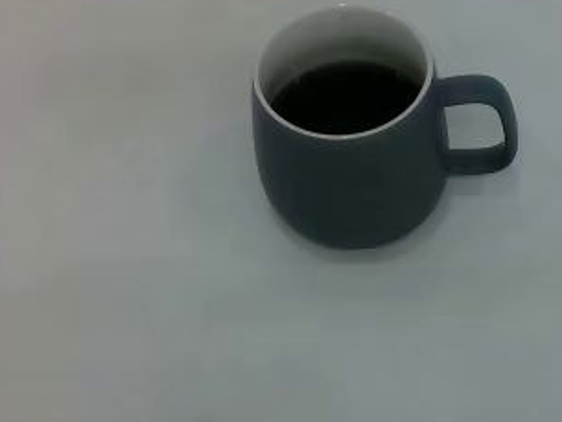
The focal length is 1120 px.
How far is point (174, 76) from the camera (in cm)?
62.1
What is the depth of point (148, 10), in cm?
64.5
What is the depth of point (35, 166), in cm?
59.1
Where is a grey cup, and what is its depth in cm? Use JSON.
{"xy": [351, 139], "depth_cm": 49.4}
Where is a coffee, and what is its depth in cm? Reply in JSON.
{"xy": [343, 93], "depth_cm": 56.9}
